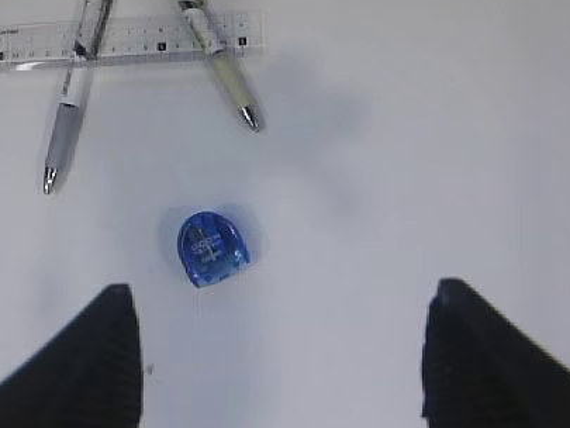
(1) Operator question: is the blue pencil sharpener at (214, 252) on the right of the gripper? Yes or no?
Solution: no
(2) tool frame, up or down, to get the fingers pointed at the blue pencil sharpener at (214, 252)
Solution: You'd move down.
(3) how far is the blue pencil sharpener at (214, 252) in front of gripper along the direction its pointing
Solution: 24 centimeters along the approach axis.
